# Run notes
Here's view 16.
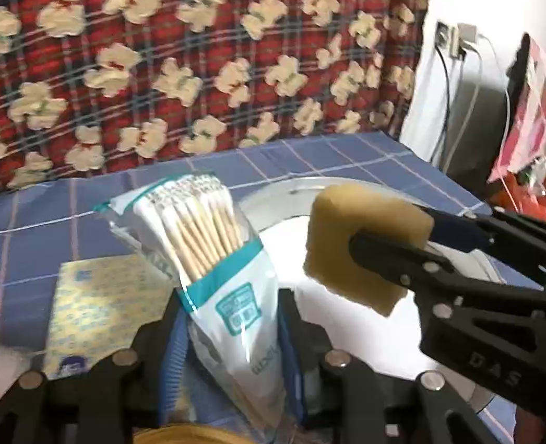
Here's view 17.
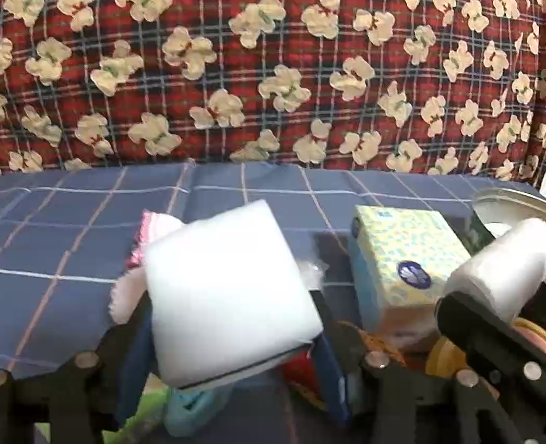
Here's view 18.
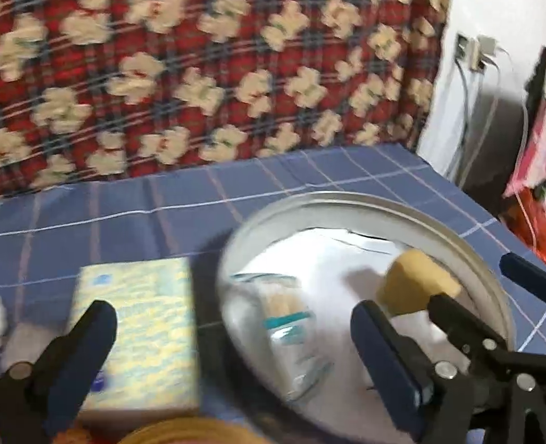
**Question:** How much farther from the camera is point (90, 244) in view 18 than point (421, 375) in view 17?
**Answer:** 9.8 inches

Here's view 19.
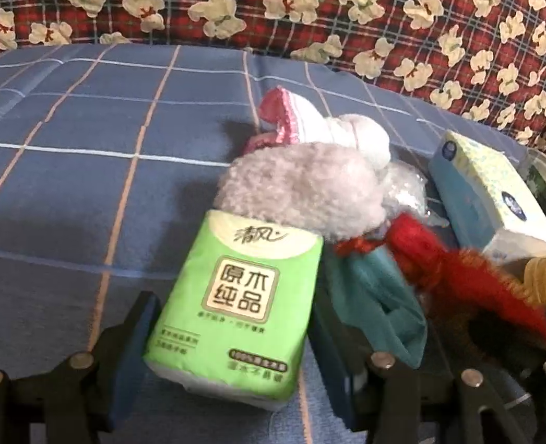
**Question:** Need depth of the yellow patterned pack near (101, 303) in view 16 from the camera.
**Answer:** 7.3 inches

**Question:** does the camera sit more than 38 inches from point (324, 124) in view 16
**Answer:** no

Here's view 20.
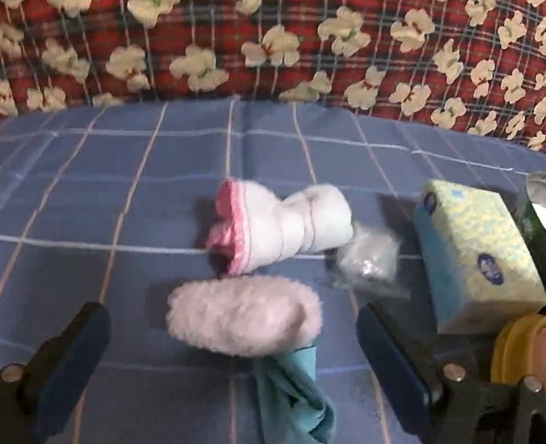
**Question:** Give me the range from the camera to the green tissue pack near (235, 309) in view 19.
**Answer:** 3.9 inches

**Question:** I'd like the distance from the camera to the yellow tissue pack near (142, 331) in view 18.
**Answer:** 7.5 inches

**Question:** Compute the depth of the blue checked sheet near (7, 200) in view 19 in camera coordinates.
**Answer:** 5.6 inches

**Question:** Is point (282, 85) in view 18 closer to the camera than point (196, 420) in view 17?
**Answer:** no

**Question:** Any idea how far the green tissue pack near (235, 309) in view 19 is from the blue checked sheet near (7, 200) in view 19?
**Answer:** 6.2 inches

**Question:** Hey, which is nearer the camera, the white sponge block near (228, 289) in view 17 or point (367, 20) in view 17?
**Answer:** the white sponge block near (228, 289) in view 17

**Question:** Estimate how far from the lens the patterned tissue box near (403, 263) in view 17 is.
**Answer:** 8.1 inches

